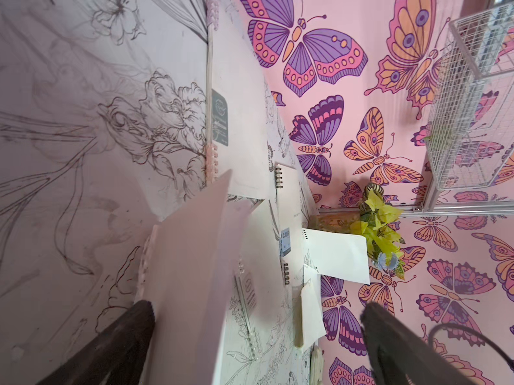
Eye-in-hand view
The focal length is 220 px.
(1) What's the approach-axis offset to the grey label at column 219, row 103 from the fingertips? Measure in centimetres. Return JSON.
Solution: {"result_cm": 25.5}
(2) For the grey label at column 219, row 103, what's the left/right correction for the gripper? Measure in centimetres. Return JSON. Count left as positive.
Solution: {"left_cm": 5.5}
